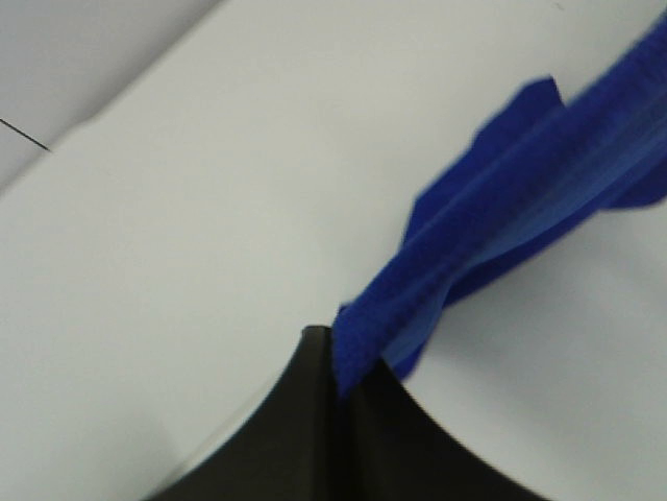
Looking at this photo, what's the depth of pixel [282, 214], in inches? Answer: 23.5 inches, roughly.
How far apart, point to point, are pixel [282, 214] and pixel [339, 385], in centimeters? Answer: It comes to 50.2 centimeters.
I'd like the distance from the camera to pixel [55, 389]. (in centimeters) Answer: Its depth is about 62.1 centimeters.
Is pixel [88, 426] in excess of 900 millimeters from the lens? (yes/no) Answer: no
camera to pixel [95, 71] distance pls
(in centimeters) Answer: Approximately 79.3 centimeters.
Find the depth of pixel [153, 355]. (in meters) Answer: Maybe 0.582 meters.
